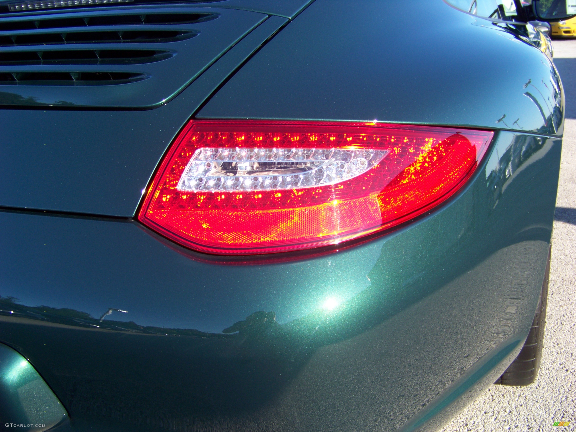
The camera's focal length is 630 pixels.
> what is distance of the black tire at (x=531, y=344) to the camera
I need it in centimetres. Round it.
around 124 centimetres
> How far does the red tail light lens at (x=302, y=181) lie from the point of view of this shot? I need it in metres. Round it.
around 0.84 metres
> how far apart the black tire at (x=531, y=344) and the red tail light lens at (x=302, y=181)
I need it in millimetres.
around 677 millimetres
